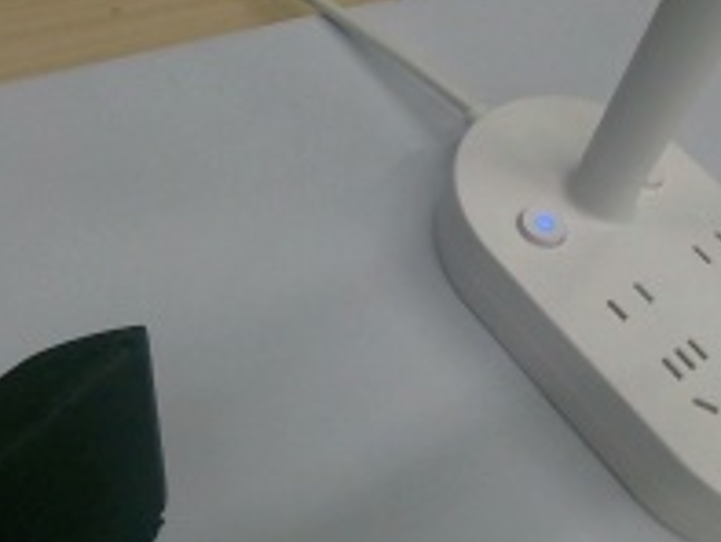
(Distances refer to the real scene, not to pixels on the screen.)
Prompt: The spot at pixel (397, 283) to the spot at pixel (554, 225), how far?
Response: Roughly 5.6 centimetres.

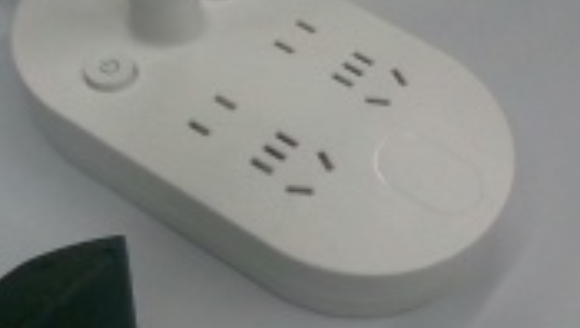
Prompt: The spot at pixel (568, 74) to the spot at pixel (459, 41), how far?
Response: Roughly 4.8 centimetres.

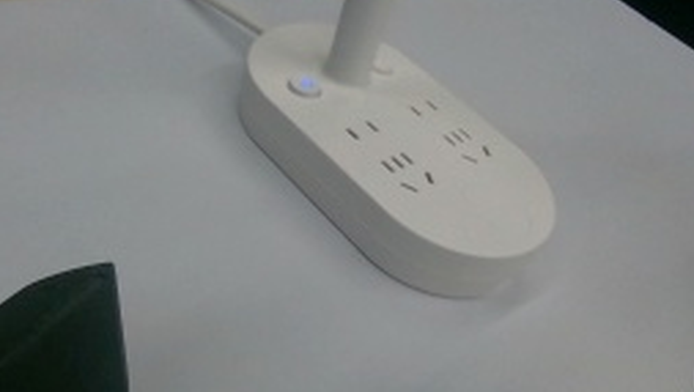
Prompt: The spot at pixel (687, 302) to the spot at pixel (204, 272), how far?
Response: Roughly 24.4 centimetres.

